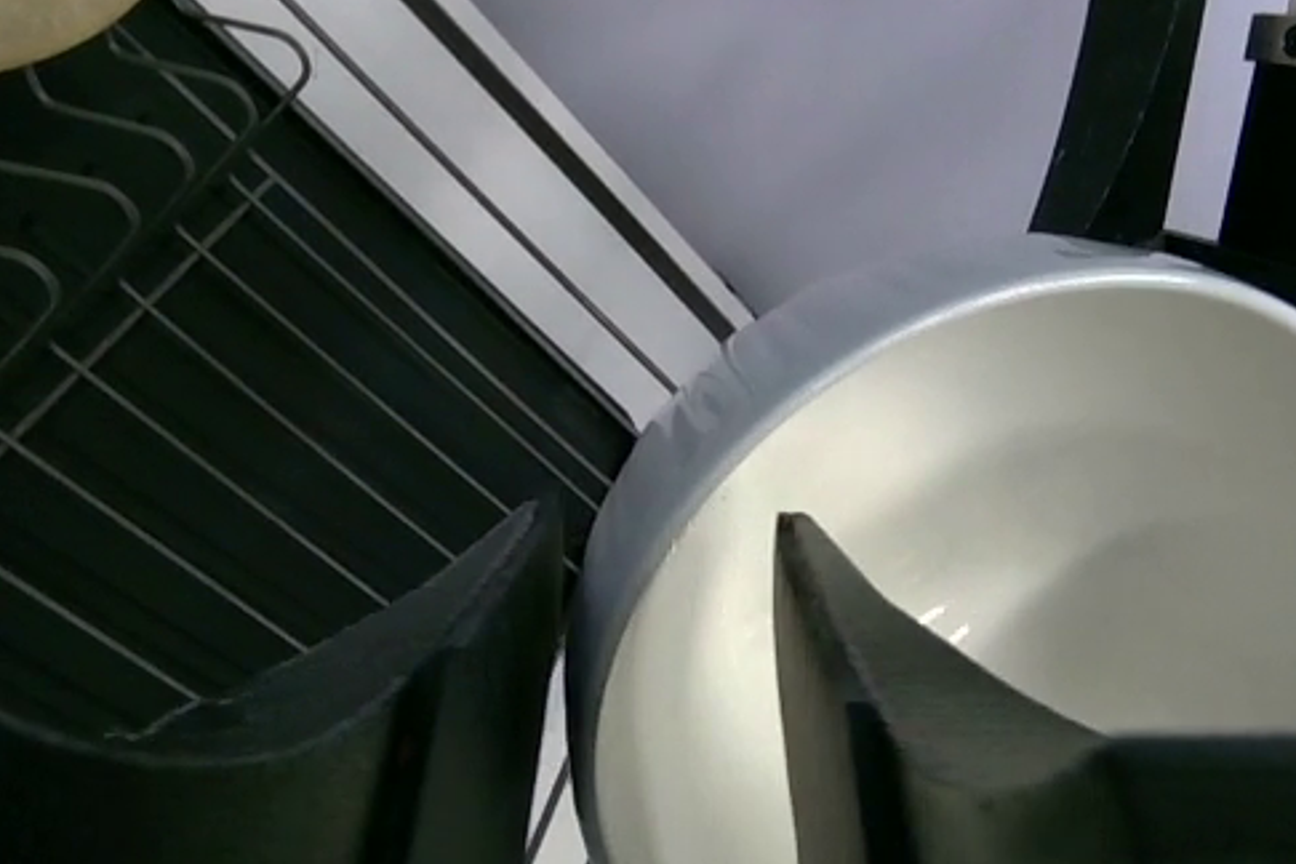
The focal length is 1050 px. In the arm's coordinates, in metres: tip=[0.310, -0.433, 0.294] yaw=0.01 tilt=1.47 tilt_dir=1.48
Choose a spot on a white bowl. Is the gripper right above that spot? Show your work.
White bowl: at (1100, 460)
Where the gripper would land: (666, 530)
Error right in the picture ≈ 0.038 m
Error up in the picture ≈ 0.009 m
Picture right, in the arm's axes = (cos(yaw), sin(yaw)) = (cos(0.01), sin(0.01)) = (1.000, 0.010)
Picture up, in the arm's axes = (-sin(yaw), cos(yaw)) = (-0.010, 1.000)
Move = error right × picture right + error up × picture up = 0.038 × (1.000, 0.010) + 0.009 × (-0.010, 1.000) = (0.038, 0.009) m
New position = tip + move = (0.310, -0.433) + (0.038, 0.009) = (0.348, -0.424) m
Distance to move = √(0.038² + 0.009²) = 0.039 m
Lined up (within 0.02 m)? 0.039 ≥ 0.02, so no
